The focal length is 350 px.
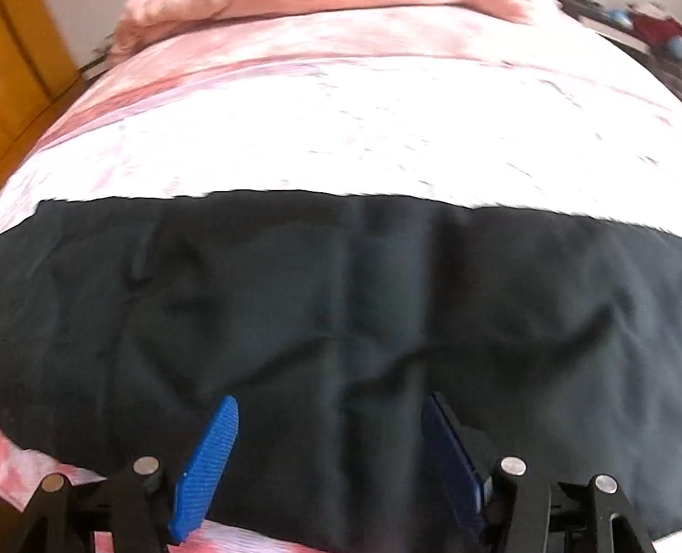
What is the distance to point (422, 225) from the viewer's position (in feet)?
0.72

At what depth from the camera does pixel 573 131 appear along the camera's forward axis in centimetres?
29.7

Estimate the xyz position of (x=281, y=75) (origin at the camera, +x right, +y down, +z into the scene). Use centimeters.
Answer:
(-7.9, -28.2, 41.5)

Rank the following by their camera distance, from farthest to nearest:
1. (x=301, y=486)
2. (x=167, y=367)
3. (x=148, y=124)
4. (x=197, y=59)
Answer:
(x=197, y=59)
(x=148, y=124)
(x=167, y=367)
(x=301, y=486)

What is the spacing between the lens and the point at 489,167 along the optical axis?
27.0 centimetres

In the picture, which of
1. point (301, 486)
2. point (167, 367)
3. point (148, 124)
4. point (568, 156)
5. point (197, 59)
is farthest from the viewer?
point (197, 59)

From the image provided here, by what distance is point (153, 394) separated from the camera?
166mm

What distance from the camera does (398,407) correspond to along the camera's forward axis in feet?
0.53

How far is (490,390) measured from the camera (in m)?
0.16

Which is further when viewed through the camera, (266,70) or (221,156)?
(266,70)

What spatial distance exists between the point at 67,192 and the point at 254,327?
0.41 metres

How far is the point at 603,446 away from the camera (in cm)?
12.3

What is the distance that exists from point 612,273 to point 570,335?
2.70 inches

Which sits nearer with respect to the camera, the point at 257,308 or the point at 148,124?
the point at 257,308

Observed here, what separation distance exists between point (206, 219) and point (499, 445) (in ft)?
0.77

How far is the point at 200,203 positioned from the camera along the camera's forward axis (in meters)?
0.25

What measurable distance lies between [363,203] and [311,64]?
325mm

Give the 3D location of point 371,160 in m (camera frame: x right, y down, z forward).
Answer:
(0.027, -0.103, 0.289)

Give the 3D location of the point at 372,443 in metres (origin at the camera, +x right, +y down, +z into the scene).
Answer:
(0.016, 0.081, 0.152)

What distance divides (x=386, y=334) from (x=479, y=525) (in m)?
0.13

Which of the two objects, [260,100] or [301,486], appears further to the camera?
[260,100]

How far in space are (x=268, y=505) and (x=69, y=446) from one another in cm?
14.8

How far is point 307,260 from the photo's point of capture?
206 millimetres
